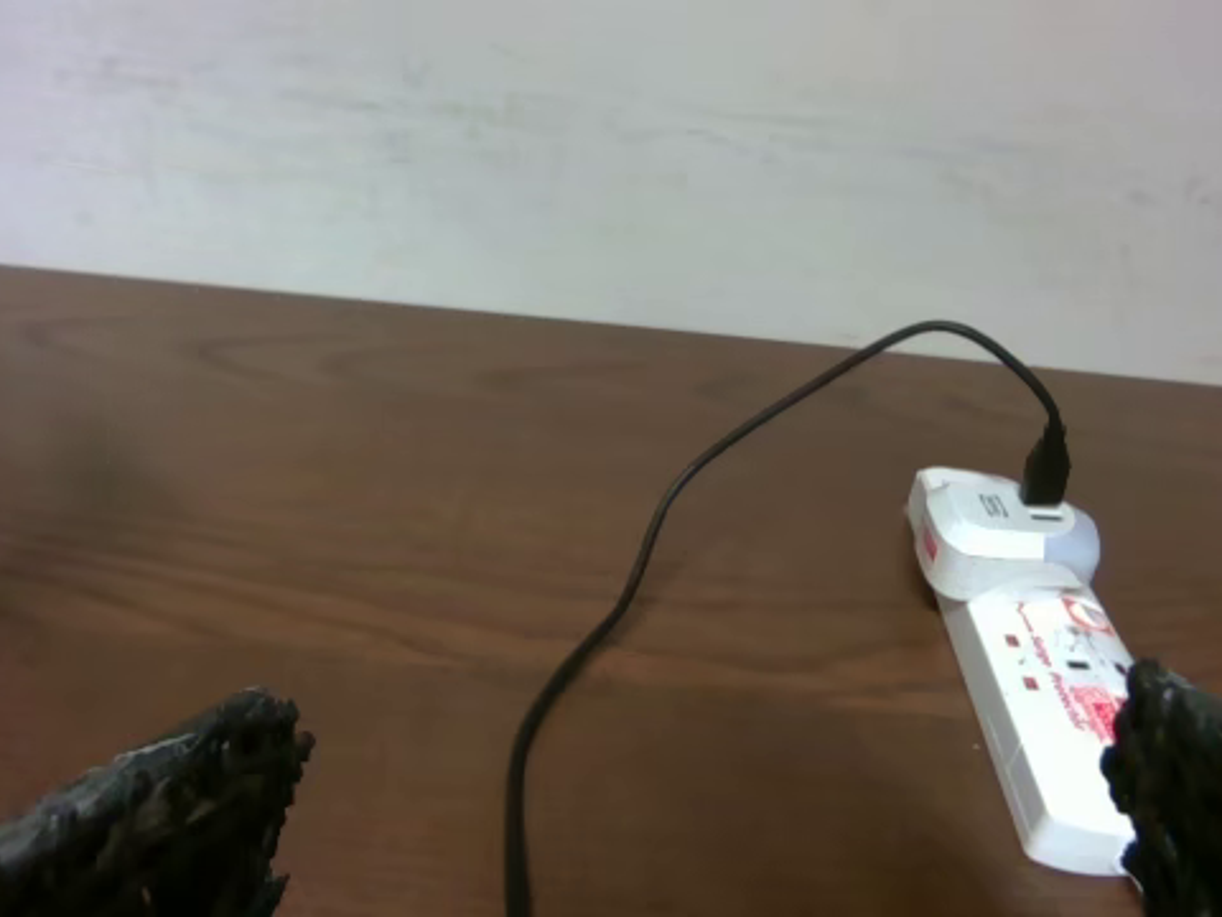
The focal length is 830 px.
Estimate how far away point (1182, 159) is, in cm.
54.4
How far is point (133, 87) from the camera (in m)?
0.54
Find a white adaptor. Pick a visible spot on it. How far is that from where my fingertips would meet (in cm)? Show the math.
Where the fingertips would meet: pixel (678, 758), depth ≈ 9.5 cm
White adaptor: pixel (1006, 551), depth ≈ 32.9 cm
Ahead = object depth - fingertip depth = 32.9 - 9.5 = 23.4 cm
Right of the fingertips ≈ 13.1 cm
Down from the fingertips ≈ 0.4 cm
Straight-line distance = sqrt(ahead^2 + right^2 + down^2) = sqrt(23.4^2 + 13.1^2 + 0.4^2) = 26.8 cm
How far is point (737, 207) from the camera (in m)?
0.57
